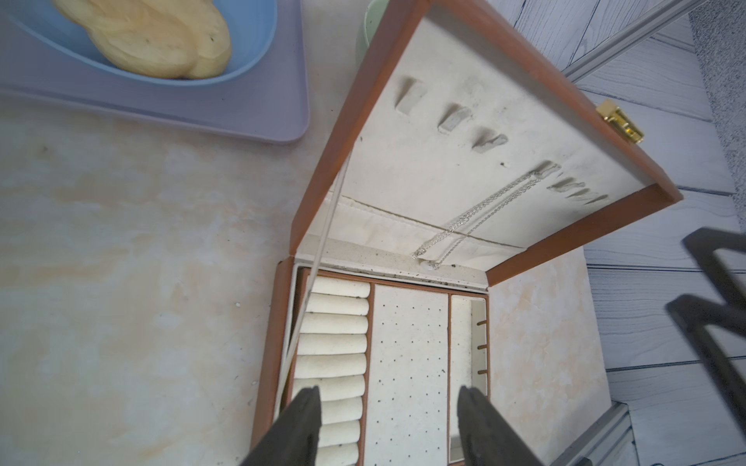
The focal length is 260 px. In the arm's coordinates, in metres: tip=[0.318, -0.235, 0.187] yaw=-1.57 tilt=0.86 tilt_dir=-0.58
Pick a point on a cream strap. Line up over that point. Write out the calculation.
Cream strap: pixel (548, 169)
Going straight down, the gripper lands at: (300, 350)
Gap right in the picture ≈ 0.107 m
Gap up in the picture ≈ 0.104 m
Picture right, in the arm's axes = (cos(yaw), sin(yaw)) = (cos(-1.57), sin(-1.57)) = (0.001, -1.000)
Picture up, in the arm's axes = (-sin(yaw), cos(yaw)) = (1.000, 0.001)
Move = gap right * picture right + gap up * picture up = 0.107 * (0.001, -1.000) + 0.104 * (1.000, 0.001) = (0.104, -0.107) m
Goal = tip + move = (0.318, -0.235) + (0.104, -0.107) = (0.422, -0.342) m
Distance to move = sqrt(0.104^2 + (-0.107)^2) = 0.149 m
Already lined up (within 0.02 m)? 0.149 >= 0.02, so no
